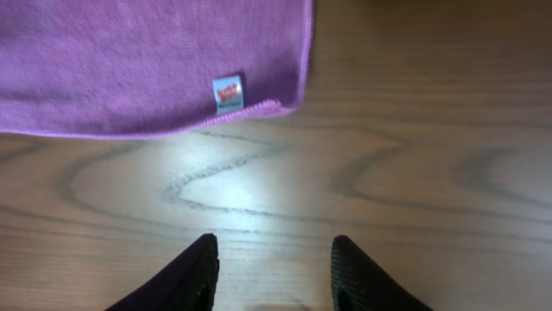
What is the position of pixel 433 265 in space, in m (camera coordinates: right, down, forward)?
(0.138, 0.096, 0.239)

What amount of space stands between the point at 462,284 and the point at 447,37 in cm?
20.9

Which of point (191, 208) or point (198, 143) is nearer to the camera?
point (198, 143)

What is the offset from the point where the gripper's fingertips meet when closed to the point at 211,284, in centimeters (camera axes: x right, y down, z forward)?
(-2.0, 0.8, -0.3)

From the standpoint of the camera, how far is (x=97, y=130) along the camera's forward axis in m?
0.20

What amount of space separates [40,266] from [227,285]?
7.22 inches

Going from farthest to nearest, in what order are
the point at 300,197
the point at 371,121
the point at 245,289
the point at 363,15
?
1. the point at 245,289
2. the point at 300,197
3. the point at 371,121
4. the point at 363,15

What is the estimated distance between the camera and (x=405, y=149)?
0.664 ft

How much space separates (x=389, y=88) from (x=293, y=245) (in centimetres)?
14.7

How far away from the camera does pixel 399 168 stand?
0.682 ft

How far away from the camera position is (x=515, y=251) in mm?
229

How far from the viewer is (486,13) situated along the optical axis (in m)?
0.17

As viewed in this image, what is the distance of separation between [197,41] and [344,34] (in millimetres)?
95

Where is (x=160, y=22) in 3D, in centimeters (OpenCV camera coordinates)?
(-7.3, -8.5, 18.0)

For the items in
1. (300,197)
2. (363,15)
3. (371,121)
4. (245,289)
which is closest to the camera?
(363,15)

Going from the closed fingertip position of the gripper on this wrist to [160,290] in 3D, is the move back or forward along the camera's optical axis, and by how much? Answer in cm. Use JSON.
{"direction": "back", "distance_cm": 3.1}

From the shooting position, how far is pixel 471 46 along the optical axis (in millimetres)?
175

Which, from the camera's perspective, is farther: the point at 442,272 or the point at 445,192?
the point at 442,272

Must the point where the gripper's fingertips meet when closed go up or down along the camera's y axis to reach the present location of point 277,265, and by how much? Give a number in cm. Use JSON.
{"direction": "down", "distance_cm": 6.4}

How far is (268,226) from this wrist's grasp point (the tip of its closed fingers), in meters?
0.14

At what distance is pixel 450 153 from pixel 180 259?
0.655 ft

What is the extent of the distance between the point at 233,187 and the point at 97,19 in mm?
147

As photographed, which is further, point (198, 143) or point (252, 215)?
point (252, 215)

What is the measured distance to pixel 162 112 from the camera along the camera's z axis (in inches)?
7.98

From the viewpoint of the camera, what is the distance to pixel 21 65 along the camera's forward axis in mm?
192

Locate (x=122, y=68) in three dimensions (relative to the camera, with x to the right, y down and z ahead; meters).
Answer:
(-0.105, -0.059, 0.192)

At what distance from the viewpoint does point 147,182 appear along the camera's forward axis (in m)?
0.23
